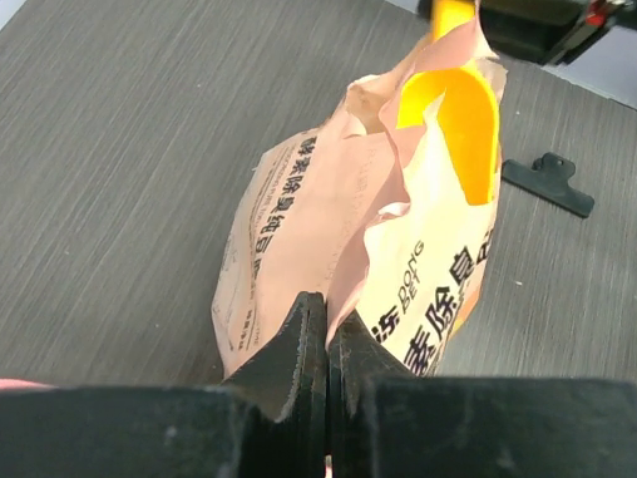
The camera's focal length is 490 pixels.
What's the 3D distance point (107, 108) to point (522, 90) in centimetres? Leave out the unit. 43.1
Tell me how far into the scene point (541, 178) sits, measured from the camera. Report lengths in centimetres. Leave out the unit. 48.9
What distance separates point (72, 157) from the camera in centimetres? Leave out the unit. 44.6
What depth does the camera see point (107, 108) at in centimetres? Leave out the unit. 46.6
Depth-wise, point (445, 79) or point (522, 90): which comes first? point (445, 79)
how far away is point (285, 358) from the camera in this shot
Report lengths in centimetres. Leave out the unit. 9.3
